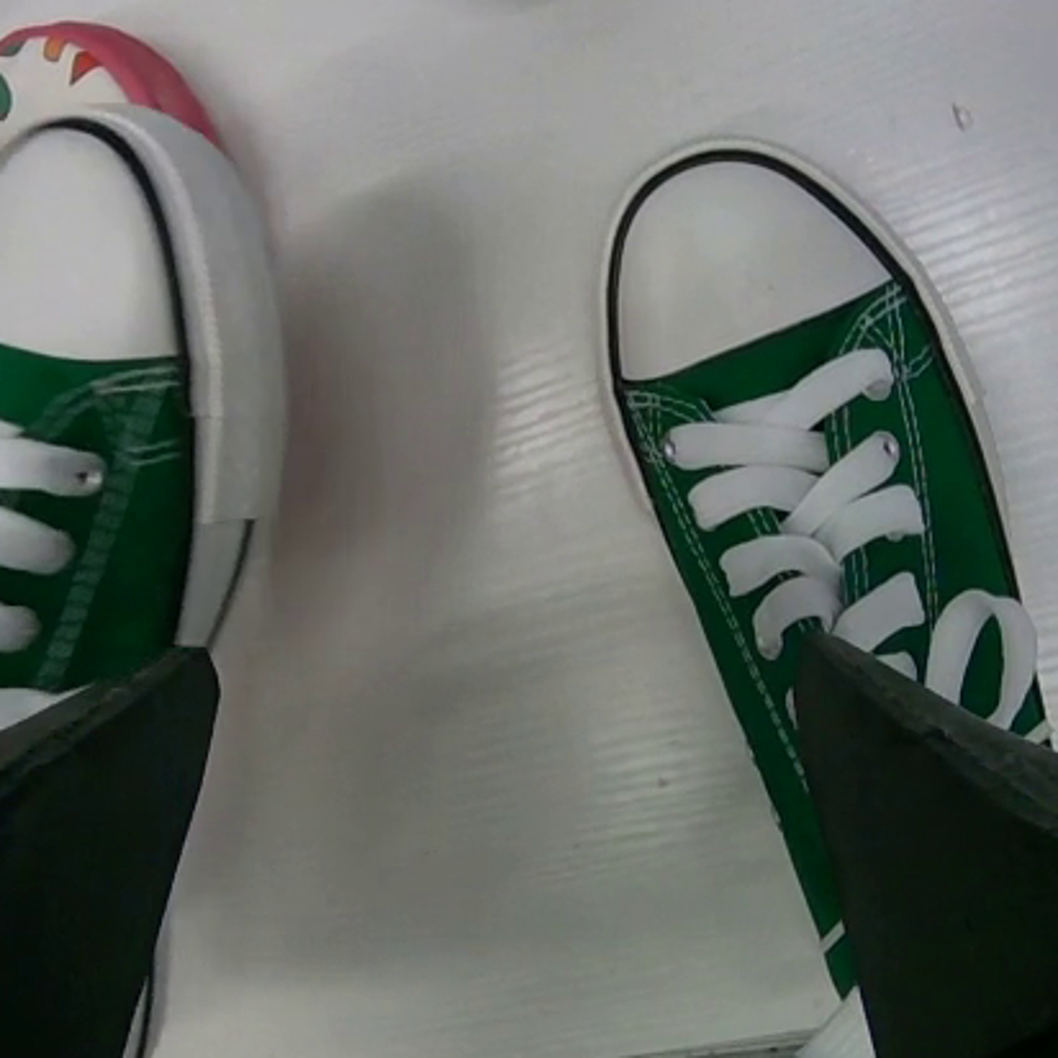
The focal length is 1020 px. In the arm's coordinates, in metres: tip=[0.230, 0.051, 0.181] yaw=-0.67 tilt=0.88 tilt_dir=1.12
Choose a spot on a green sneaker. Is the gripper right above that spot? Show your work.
Green sneaker: at (802, 422)
Where the gripper would land: (663, 579)
Gap right in the image: about 0.042 m
Gap up in the image: about 0.042 m
Image right, in the arm's axes = (cos(yaw), sin(yaw)) = (cos(-0.67), sin(-0.67)) = (0.784, -0.621)
Image up, in the arm's axes = (-sin(yaw), cos(yaw)) = (0.621, 0.784)
Move = gap right * image right + gap up * image up = 0.042 * (0.784, -0.621) + 0.042 * (0.621, 0.784) = (0.059, 0.007) m
Target = tip + move = (0.230, 0.051) + (0.059, 0.007) = (0.289, 0.058) m
Length of the move = sqrt(0.059^2 + 0.007^2) = 0.059 m
Lined up (within 0.02 m)? 0.059 >= 0.02, so no
